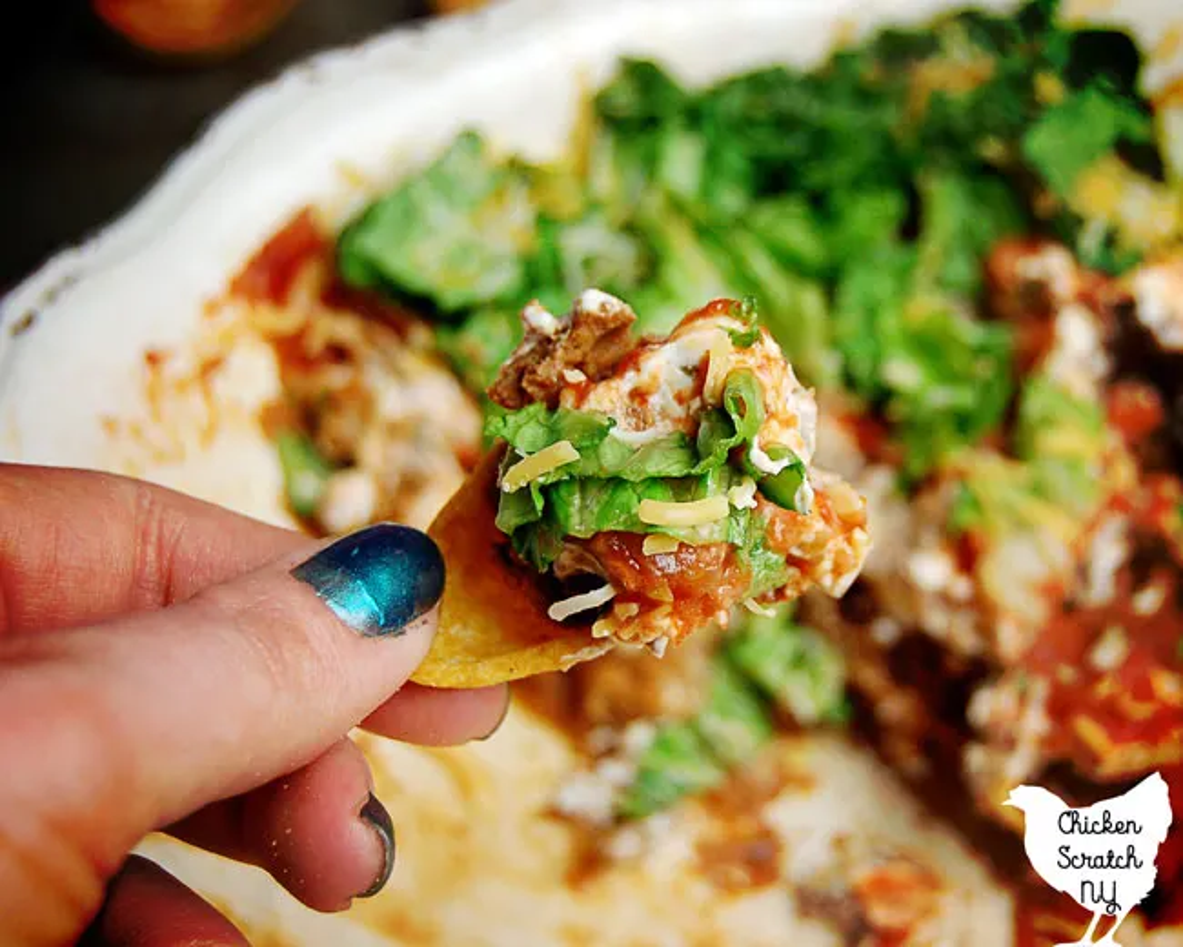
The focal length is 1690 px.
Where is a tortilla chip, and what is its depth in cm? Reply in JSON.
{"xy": [492, 601], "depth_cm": 19.8}
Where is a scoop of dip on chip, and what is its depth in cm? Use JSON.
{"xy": [634, 494], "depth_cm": 17.8}
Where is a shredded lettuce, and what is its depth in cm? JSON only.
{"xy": [625, 472], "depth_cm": 17.9}
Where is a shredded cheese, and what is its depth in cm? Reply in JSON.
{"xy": [683, 512], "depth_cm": 17.5}
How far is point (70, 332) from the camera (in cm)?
26.2
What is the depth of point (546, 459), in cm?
17.8
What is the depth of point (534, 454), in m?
0.181
